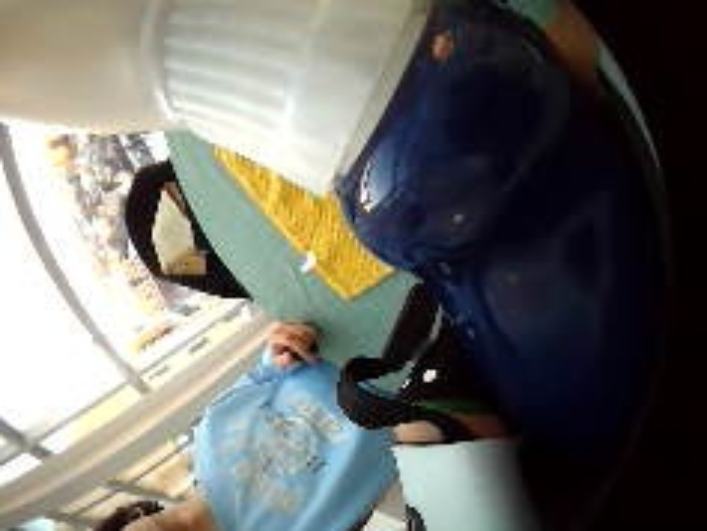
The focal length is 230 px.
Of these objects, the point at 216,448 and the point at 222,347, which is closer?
the point at 216,448

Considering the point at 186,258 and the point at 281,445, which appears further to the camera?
the point at 186,258

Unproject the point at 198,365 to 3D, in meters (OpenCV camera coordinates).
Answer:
(-1.121, 0.781, 1.381)

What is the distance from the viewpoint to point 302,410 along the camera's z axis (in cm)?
41.9

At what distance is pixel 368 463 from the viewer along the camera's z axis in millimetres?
363

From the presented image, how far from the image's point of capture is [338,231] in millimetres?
273

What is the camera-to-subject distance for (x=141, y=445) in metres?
0.773

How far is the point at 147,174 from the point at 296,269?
67.3 centimetres

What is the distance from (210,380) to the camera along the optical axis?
130.1 cm

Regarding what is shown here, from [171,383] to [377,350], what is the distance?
1.715 meters

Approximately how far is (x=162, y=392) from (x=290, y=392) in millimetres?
1476

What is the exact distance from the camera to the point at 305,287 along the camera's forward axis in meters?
0.355

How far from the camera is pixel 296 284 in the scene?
36.4 centimetres

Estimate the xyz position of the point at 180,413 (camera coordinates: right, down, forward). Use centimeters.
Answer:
(-105.1, 100.1, 104.2)

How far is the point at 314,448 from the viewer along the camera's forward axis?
369 millimetres

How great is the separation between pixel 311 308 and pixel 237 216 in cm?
19.9

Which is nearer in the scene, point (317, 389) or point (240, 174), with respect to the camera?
point (240, 174)

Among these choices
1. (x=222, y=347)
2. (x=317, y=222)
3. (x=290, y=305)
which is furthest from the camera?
(x=222, y=347)

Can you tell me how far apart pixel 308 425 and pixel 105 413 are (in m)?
1.864

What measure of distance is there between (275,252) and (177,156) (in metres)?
0.278

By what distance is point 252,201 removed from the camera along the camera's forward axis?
30.8 cm

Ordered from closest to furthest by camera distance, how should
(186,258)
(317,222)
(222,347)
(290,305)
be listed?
(317,222) → (290,305) → (186,258) → (222,347)

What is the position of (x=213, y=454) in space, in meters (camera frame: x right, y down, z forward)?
(-0.256, 0.404, 0.326)
